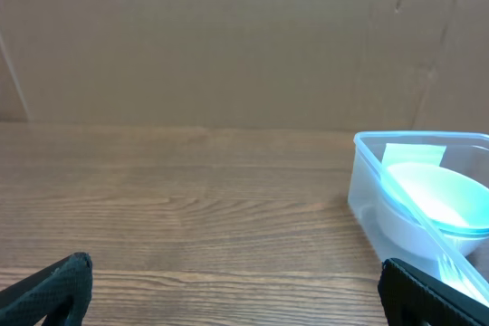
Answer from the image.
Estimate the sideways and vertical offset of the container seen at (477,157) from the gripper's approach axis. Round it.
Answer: Right: 31 cm; down: 9 cm.
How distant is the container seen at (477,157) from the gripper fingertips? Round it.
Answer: 42 cm.
